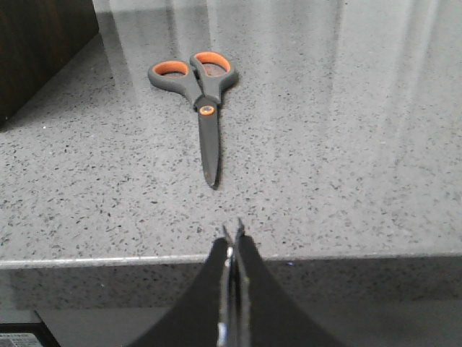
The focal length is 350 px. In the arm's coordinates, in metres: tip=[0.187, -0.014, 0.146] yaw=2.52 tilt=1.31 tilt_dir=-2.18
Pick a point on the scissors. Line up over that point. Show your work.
Scissors: pixel (201, 79)
Where the gripper would land: (243, 327)
Error right in the picture ≈ -0.025 m
Error up in the picture ≈ 0.220 m
Picture right, in the arm's axes = (cos(yaw), sin(yaw)) = (cos(2.52), sin(2.52)) = (-0.813, 0.582)
Picture up, in the arm's axes = (-sin(yaw), cos(yaw)) = (-0.582, -0.813)
Move = error right * picture right + error up * picture up = -0.025 * (-0.813, 0.582) + 0.220 * (-0.582, -0.813) = (-0.108, -0.193) m
Target = tip + move = (0.187, -0.014) + (-0.108, -0.193) = (0.079, -0.207) m
Length of the move = sqrt((-0.108)^2 + (-0.193)^2) = 0.221 m
Lined up before moving (within 0.02 m)? 0.221 >= 0.02, so no
